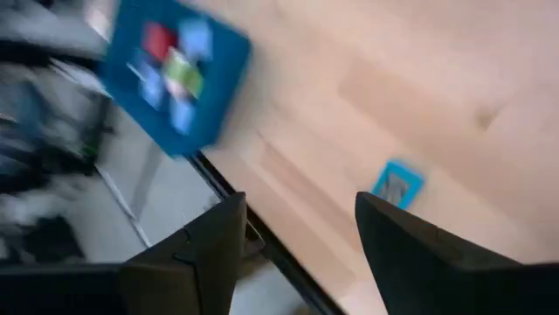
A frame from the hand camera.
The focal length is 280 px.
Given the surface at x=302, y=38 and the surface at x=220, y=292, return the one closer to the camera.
The surface at x=220, y=292
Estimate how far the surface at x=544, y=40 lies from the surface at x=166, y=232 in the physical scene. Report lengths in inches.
Approximately 85.8 inches
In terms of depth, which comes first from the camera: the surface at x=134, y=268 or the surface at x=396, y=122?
The surface at x=134, y=268
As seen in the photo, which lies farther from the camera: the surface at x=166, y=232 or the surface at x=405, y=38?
The surface at x=166, y=232
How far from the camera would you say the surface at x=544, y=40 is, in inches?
Approximately 8.1 inches
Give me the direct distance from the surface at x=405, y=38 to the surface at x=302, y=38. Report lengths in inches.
Approximately 4.5 inches
